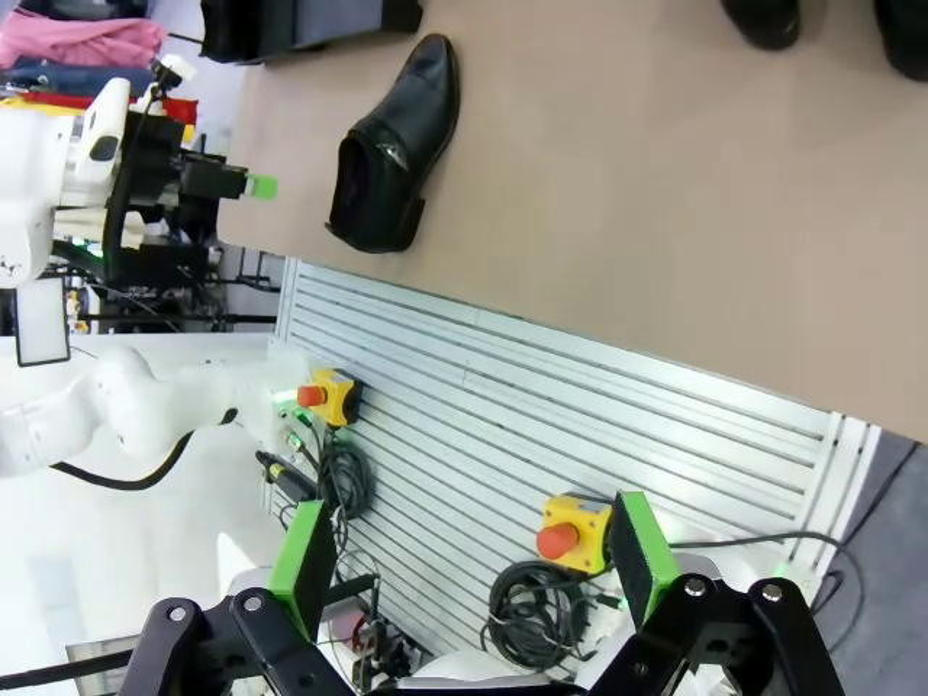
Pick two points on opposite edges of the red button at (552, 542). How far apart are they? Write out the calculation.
Physical size ≈ 4.7 cm
Edges: (537, 548), (577, 534)
Apparent size = √((577 - 537)² + (548 - 534)²) = 42 px
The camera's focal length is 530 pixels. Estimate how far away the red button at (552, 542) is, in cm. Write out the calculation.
Distance = focal length × physical size / apparent size = 530 × 4.7 / 42 = 59.3 cm
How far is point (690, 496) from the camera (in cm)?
54.5
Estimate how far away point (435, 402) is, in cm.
79.1
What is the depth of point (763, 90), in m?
0.352
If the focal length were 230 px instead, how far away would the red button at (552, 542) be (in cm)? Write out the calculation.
Distance = focal length × physical size / apparent size = 230 × 4.7 / 42 = 25.7 cm
